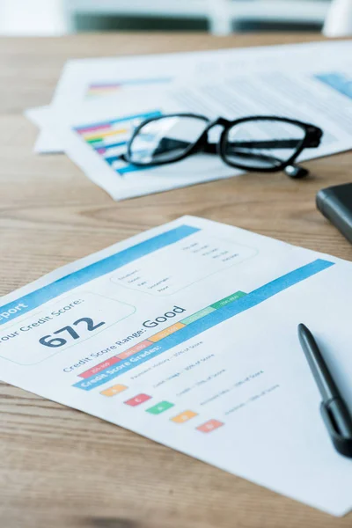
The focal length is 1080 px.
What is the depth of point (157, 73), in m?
0.89
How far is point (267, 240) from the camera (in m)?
0.65
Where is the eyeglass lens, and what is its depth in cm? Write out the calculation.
Position in the image: (261, 143)
Opposite edges: (223, 149), (304, 137)
Size in the image = sqrt((304 - 223)^2 + (149 - 137)^2) = 82 px
True size ≈ 5.6 cm
Depth = focal length * true size / size in the image = 1080 * 5.6 / 82 = 73.8 cm
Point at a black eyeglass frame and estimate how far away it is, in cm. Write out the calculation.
Position in the image: (222, 143)
Opposite edges: (128, 141), (319, 143)
Size in the image = sqrt((319 - 128)^2 + (143 - 141)^2) = 191 px
True size ≈ 12.9 cm
Depth = focal length * true size / size in the image = 1080 * 12.9 / 191 = 72.9 cm
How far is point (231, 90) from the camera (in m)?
0.84
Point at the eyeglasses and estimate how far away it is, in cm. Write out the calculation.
Position in the image: (231, 145)
Opposite edges: (130, 140), (319, 143)
Size in the image = sqrt((319 - 130)^2 + (143 - 140)^2) = 189 px
True size ≈ 13.1 cm
Depth = focal length * true size / size in the image = 1080 * 13.1 / 189 = 74.9 cm
